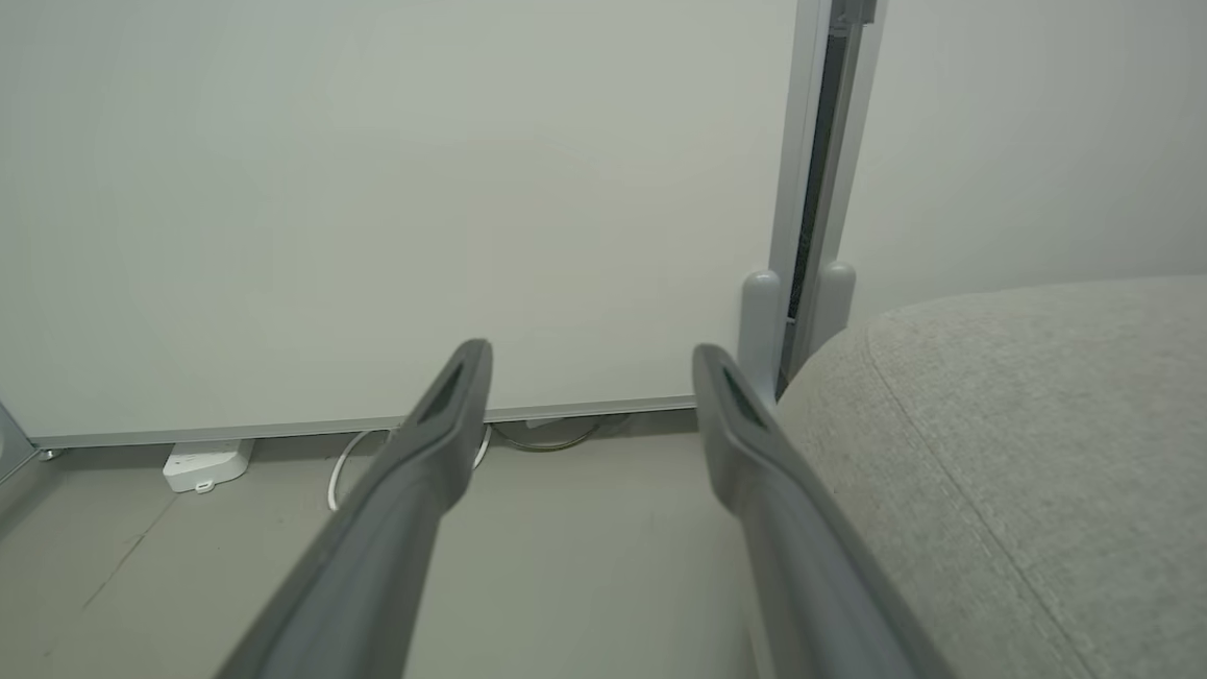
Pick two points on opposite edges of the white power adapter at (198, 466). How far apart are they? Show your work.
True span ≈ 10.4 cm
Opposite edges: (162, 469), (248, 464)
Span in the image = sqrt((248 - 162)^2 + (469 - 464)^2) = 86 px
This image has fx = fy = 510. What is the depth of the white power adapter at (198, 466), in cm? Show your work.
Depth = focal length * true span / span in the image = 510 * 10.4 / 86 = 61.7 cm
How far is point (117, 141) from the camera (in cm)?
44.6
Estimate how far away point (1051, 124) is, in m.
0.474
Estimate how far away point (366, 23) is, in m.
0.408
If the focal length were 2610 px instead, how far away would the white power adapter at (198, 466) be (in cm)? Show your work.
Depth = focal length * true span / span in the image = 2610 * 10.4 / 86 = 315.6 cm
